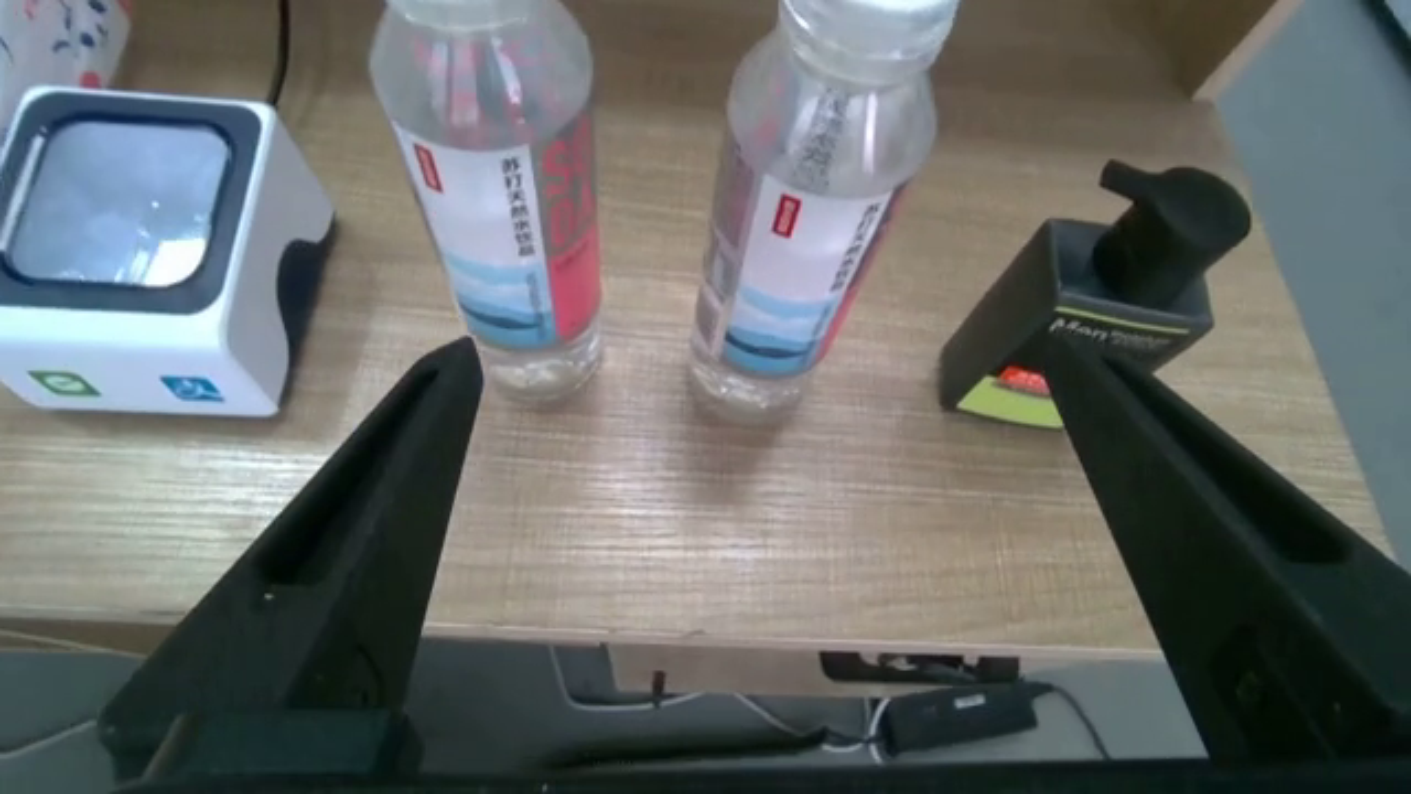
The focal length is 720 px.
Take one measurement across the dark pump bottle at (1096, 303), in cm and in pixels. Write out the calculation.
Physical span: about 13.0 cm
Edges: (978, 414), (1227, 183)
Span in pixels = sqrt((1227 - 978)^2 + (414 - 183)^2) = 340 px
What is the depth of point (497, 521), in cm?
29.4
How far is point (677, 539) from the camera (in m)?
0.30
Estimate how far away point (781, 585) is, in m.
0.29
